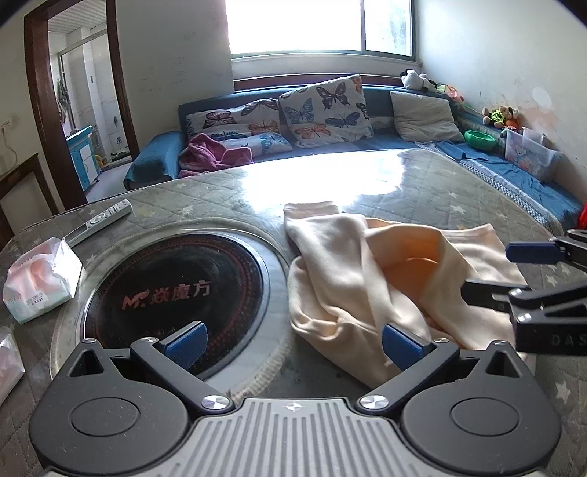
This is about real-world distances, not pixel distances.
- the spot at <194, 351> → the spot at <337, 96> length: 6.3 ft
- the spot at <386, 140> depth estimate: 5.7 ft
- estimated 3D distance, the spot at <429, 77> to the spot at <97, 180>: 12.9 ft
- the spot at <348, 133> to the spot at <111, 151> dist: 11.4 ft
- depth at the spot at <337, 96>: 5.3 ft
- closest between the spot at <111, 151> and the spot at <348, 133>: the spot at <348, 133>
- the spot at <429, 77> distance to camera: 7.3 ft
